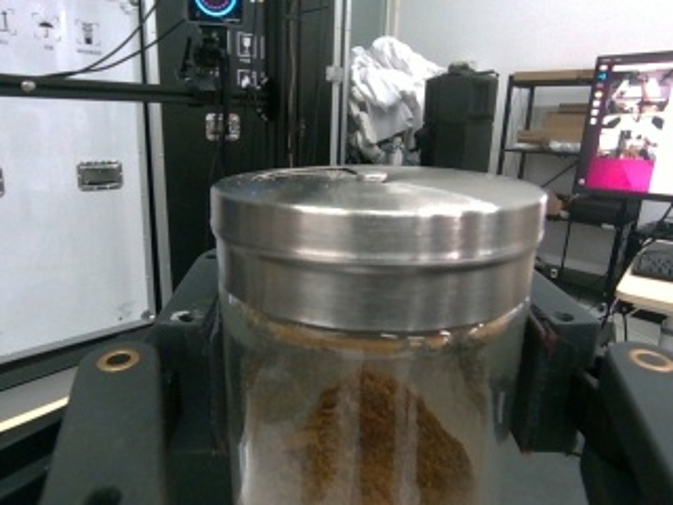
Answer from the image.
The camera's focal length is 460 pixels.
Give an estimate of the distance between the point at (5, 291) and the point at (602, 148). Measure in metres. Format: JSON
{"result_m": 1.93}
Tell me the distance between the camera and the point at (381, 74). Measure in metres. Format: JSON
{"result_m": 2.62}
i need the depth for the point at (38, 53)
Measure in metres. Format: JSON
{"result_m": 1.44}
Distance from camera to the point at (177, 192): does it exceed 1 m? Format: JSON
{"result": true}
